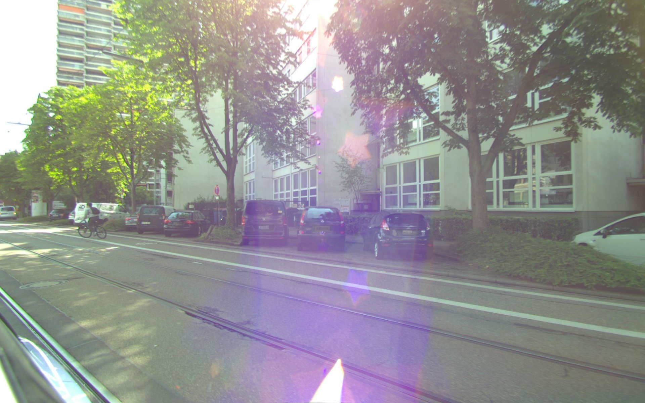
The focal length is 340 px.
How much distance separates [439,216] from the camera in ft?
51.7

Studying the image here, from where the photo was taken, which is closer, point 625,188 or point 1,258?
point 1,258

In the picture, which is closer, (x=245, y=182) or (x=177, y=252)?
(x=177, y=252)

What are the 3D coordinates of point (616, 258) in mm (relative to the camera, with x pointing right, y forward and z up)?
(5971, 6682, -1129)

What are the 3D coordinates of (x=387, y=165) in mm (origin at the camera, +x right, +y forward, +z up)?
(4576, 22056, 2214)

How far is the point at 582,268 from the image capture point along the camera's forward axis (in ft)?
21.6

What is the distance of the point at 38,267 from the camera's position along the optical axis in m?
8.54

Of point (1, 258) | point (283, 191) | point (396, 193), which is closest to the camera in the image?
point (1, 258)

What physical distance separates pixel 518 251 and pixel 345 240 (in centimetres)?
513

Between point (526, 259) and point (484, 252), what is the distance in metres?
1.51

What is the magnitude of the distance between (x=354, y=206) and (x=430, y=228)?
45.8 ft

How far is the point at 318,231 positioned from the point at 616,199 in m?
12.5

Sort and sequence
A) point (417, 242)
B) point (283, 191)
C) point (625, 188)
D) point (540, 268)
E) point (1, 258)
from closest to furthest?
point (540, 268)
point (417, 242)
point (1, 258)
point (625, 188)
point (283, 191)

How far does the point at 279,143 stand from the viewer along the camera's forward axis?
17960 mm

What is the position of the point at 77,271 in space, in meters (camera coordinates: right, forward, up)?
(-5.76, 8.03, -1.66)

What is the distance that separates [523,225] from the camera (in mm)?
13229

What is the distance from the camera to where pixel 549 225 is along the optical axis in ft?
41.2

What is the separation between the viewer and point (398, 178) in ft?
74.8

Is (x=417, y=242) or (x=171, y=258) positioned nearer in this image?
(x=417, y=242)

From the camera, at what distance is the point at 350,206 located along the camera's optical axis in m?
23.5

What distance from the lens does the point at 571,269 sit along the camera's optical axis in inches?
263

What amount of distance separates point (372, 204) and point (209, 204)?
15.1 m

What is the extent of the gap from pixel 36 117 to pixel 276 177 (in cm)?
2346
